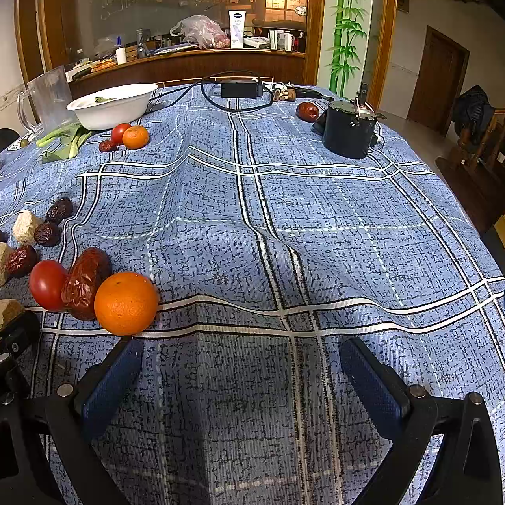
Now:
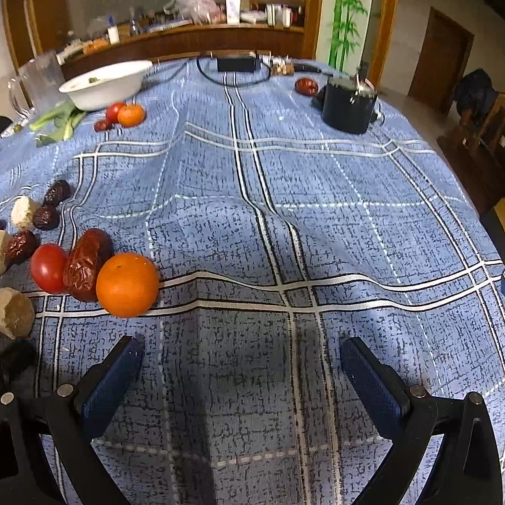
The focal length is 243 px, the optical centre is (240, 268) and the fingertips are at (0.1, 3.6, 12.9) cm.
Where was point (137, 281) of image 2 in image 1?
[137, 299]
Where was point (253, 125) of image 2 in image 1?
[255, 150]
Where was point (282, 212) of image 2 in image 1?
[283, 236]
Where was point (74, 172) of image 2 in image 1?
[77, 191]
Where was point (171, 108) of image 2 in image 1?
[175, 131]
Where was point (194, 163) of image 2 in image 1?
[196, 187]
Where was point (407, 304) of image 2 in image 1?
[409, 327]
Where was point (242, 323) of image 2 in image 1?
[243, 347]
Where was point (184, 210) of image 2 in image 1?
[185, 233]
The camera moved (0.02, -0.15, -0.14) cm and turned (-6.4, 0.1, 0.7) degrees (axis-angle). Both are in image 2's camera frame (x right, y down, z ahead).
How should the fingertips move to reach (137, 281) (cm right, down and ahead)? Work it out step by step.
Same point in image 1: (137, 299)
Lens distortion: small
Corrected for the turn = (137, 299) rotated by (6.4, -0.1, -0.7) degrees = (138, 273)
Parallax in y = 273 − 281 = -8 px, too small to triangulate
Estimated depth ≈ 10.6 cm
Right of the camera ≈ -4.8 cm
Down from the camera ≈ 0.6 cm
Offset = (right, down, depth) − fingertips = (-4.8, 0.6, 10.6) − (0.1, 3.6, 12.9) = (-4.9, -3.0, -2.3) cm
Would the fingertips close on that exact spot? no
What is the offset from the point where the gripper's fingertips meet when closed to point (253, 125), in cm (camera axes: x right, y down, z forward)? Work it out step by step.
Same point in image 1: (255, 150)
Lens distortion: too large to triangulate
Estimated depth ≈ 21.7 cm
Right of the camera ≈ 1.3 cm
Down from the camera ≈ -14.7 cm
Offset = (right, down, depth) − fingertips = (1.3, -14.7, 21.7) − (0.1, 3.6, 12.9) = (1.2, -18.3, 8.8) cm
Would the fingertips close on that exact spot? no
